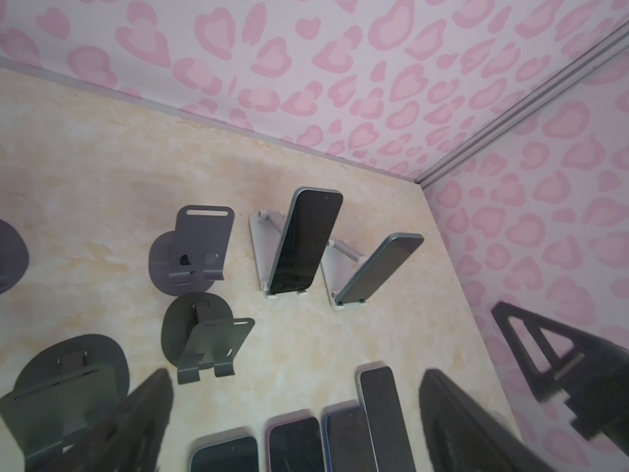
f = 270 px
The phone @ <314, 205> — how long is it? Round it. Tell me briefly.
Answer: Estimated 14 cm.
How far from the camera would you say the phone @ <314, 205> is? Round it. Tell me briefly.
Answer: It's about 32 cm away.
